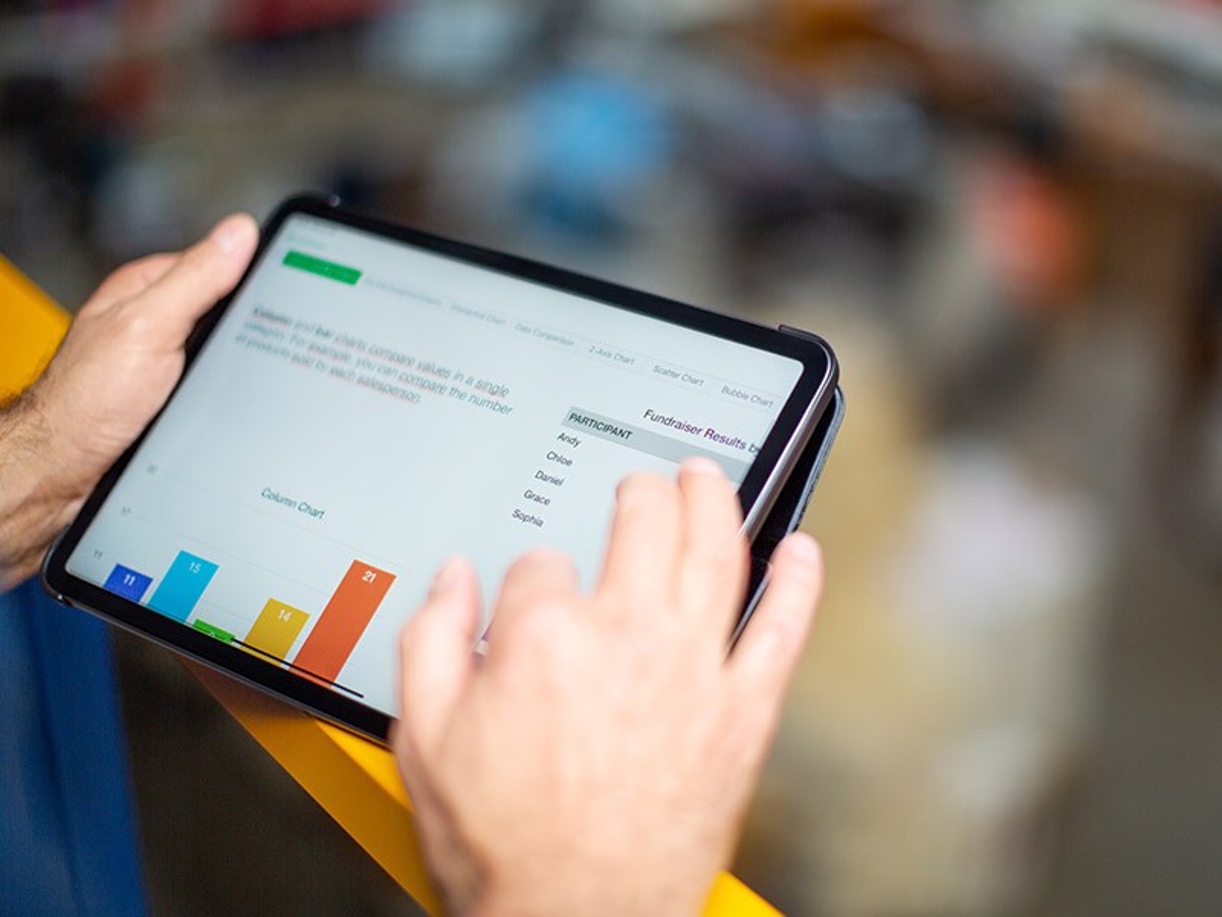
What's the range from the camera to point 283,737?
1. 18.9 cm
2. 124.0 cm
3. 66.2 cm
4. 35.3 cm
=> 3
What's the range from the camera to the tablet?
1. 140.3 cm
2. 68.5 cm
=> 2
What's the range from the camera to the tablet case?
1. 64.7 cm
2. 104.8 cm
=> 1
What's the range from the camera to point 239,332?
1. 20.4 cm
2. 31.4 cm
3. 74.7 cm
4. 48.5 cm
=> 3
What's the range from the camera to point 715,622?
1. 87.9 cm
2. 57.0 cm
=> 2
